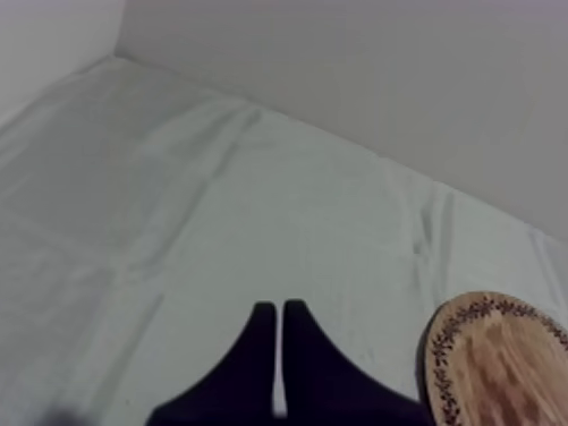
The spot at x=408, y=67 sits 23 in from the camera.
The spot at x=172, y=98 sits 24 in from the camera.
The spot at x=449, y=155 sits 25 in from the camera.
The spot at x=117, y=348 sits 11 in from the camera.
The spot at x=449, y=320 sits 16 in from the camera.
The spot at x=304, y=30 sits 24 in from the camera.
